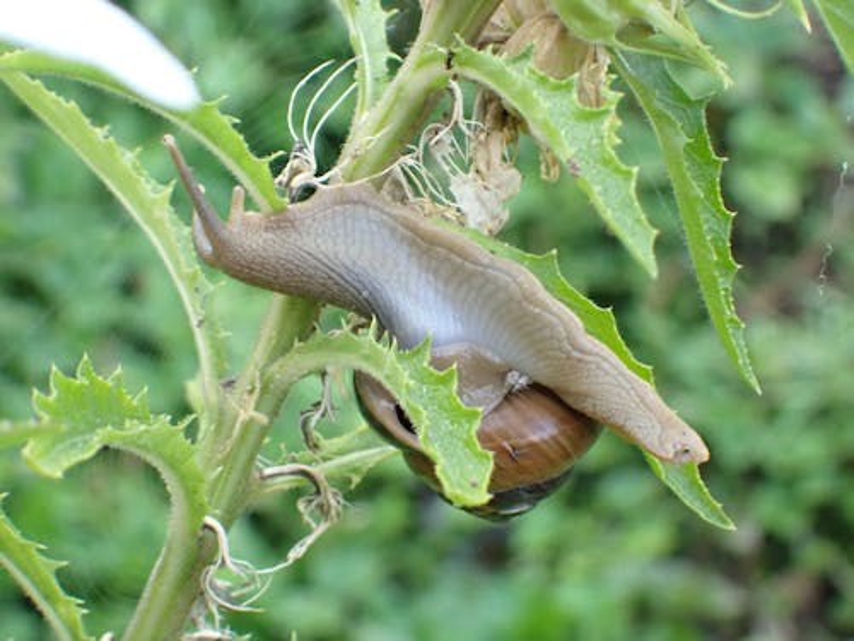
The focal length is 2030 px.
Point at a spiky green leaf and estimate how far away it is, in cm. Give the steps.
Location: (694, 194)
Endpoints: (653, 60), (755, 388)
Span in pixels = sqrt((755 - 653)^2 + (388 - 60)^2) = 343 px
Physical span ≈ 3.8 cm
Distance = focal length * physical span / span in pixels = 2030 * 3.8 / 343 = 22.5 cm
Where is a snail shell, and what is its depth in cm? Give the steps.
Location: (503, 429)
Endpoints: (356, 385), (579, 457)
Span in pixels = sqrt((579 - 356)^2 + (457 - 385)^2) = 234 px
Physical span ≈ 2.7 cm
Distance = focal length * physical span / span in pixels = 2030 * 2.7 / 234 = 23.4 cm
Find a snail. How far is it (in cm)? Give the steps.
Location: (441, 306)
Endpoints: (164, 142), (707, 450)
Span in pixels = sqrt((707 - 164)^2 + (450 - 142)^2) = 624 px
Physical span ≈ 7.2 cm
Distance = focal length * physical span / span in pixels = 2030 * 7.2 / 624 = 23.4 cm
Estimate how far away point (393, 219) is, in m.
0.235
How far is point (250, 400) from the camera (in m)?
0.229
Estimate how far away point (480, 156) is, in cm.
23.7
